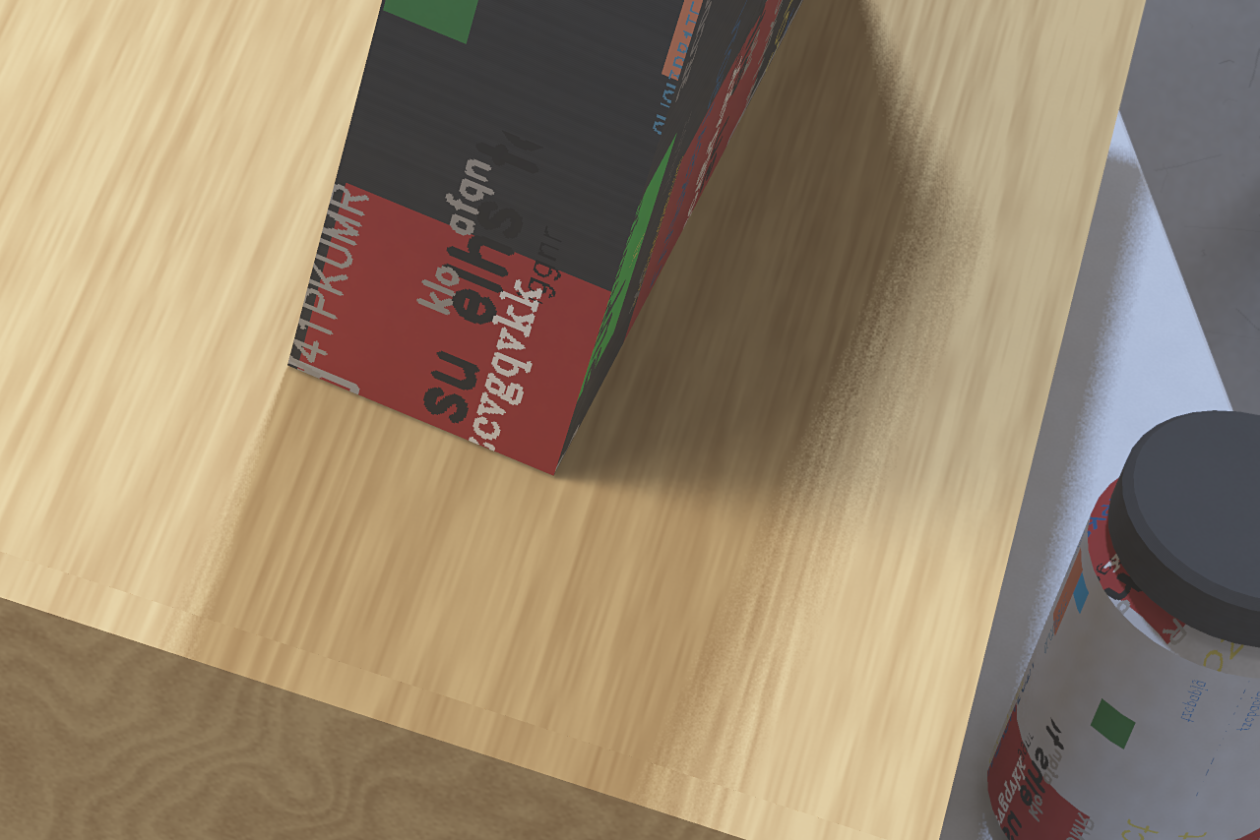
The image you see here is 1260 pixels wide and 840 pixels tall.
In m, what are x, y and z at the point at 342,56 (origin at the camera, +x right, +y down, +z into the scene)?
(-0.057, -0.072, 1.110)

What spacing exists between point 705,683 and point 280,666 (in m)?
0.079

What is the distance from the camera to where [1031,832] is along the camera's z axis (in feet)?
4.143

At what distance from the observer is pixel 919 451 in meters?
1.069

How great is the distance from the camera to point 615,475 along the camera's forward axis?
1.046 m

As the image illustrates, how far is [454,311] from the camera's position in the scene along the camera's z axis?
1.023m

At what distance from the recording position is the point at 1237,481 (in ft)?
3.999

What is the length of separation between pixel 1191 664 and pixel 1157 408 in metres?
0.193

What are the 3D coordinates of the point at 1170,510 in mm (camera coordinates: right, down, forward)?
(117, 20, 1208)

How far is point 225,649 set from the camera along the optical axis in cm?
99.4

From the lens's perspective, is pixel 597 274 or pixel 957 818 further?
pixel 957 818

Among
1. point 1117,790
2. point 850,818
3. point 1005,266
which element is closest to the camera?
point 850,818

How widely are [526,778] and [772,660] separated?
5.7 centimetres

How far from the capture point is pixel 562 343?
40.13 inches

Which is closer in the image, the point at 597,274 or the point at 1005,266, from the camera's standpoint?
the point at 597,274

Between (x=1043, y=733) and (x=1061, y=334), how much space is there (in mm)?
171

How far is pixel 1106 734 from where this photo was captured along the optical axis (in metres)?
1.231

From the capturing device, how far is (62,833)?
1.029m

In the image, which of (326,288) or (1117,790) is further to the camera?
(1117,790)

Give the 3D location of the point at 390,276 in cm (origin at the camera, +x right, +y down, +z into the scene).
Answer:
(-4.4, -2.6, 102.3)

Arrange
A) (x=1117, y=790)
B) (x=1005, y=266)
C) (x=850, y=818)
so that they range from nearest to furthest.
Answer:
(x=850, y=818) < (x=1005, y=266) < (x=1117, y=790)

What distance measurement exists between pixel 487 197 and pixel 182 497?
79 millimetres

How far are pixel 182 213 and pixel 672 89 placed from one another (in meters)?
0.136
